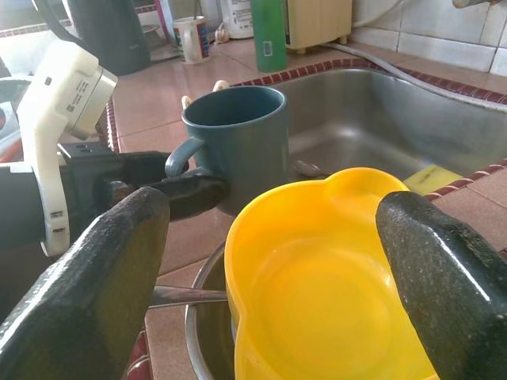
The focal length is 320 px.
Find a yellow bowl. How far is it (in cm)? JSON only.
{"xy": [318, 310], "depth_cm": 16.5}
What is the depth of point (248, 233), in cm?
16.3
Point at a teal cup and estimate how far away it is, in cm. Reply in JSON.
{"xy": [236, 126], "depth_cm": 21.7}
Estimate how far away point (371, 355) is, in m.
0.15
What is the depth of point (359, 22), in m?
0.70
